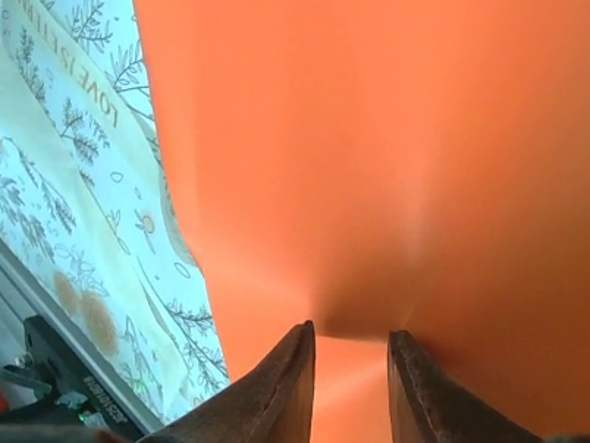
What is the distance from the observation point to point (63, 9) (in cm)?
27.7

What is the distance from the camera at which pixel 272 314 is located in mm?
173

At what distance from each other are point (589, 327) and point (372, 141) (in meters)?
0.068

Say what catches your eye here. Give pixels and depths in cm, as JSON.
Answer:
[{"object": "paper", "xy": [501, 109], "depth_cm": 12.4}, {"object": "ribbon", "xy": [28, 118], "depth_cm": 34.0}]

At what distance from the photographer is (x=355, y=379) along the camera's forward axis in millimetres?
156

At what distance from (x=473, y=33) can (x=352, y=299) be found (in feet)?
0.233

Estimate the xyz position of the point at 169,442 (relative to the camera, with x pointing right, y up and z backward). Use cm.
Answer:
(-1.7, -2.9, -7.6)

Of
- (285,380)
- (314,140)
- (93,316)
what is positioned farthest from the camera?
(93,316)

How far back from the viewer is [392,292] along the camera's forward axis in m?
0.145

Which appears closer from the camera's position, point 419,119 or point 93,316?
point 419,119

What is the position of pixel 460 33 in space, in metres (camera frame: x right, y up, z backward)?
(0.036, 0.041, -0.126)

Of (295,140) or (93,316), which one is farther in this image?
(93,316)

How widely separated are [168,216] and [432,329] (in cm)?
14.5

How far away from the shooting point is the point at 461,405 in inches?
3.47

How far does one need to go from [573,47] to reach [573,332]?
6.2 centimetres

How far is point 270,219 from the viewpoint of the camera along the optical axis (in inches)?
6.64

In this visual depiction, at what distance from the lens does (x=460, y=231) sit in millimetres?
133

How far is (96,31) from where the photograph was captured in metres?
0.261
